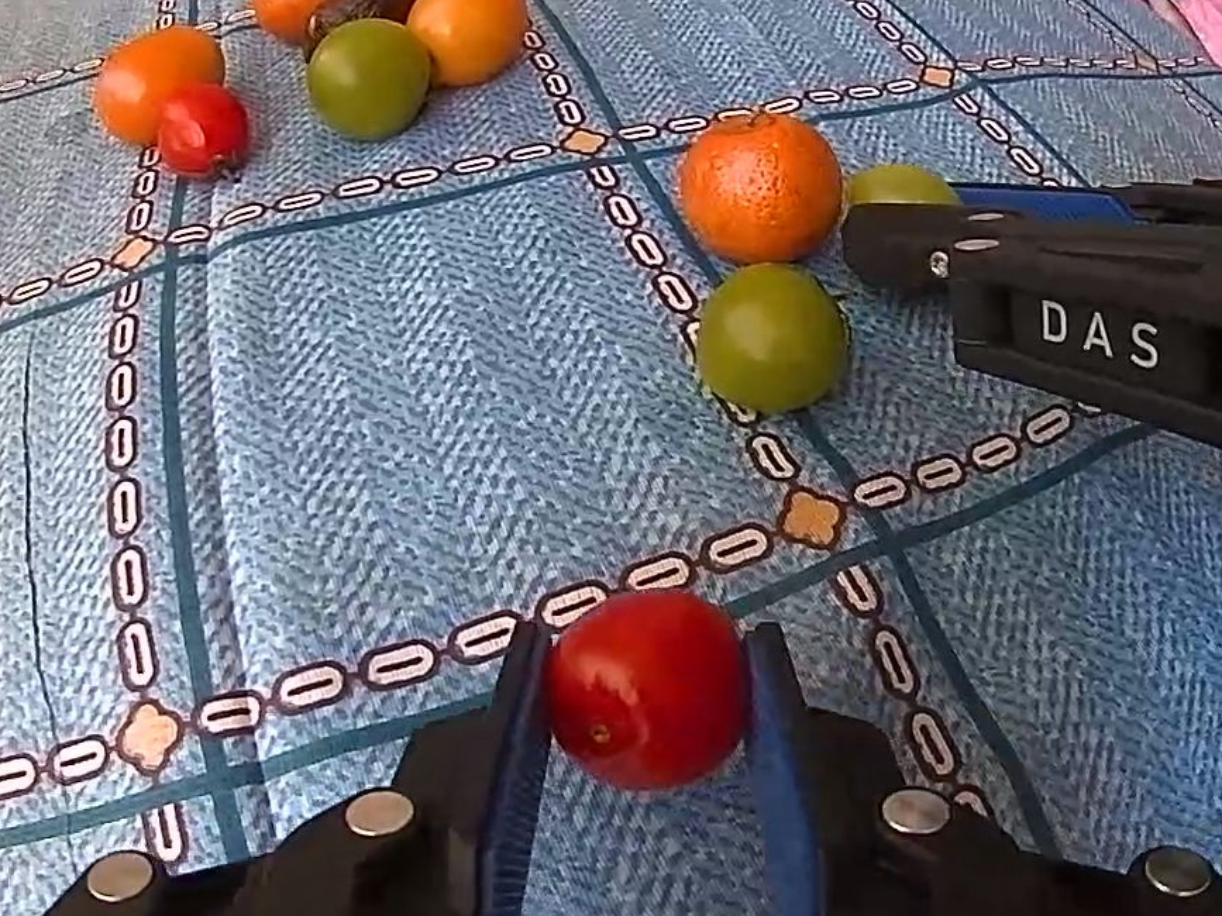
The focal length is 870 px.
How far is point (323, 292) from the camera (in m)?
0.194
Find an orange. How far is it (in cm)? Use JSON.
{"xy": [763, 188], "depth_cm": 18.8}
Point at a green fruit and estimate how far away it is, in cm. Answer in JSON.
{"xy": [771, 334], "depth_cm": 16.5}
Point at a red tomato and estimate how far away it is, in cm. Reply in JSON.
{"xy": [646, 684], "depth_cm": 11.0}
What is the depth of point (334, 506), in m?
0.160
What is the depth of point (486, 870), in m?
0.074
